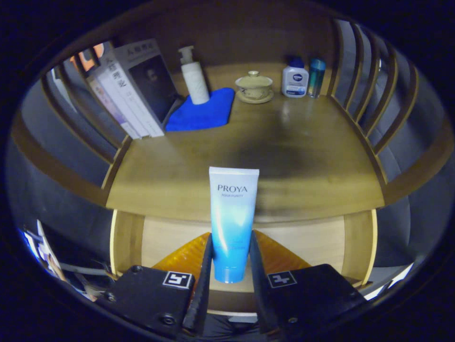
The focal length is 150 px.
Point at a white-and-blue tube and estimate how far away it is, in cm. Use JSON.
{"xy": [232, 223], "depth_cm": 11.6}
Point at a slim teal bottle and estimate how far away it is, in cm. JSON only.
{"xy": [316, 76], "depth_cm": 24.9}
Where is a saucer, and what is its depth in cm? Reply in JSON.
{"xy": [255, 101], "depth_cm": 30.2}
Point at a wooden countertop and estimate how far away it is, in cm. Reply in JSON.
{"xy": [305, 156], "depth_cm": 22.6}
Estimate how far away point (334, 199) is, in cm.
18.2
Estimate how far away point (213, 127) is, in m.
0.286
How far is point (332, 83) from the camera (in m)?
0.255
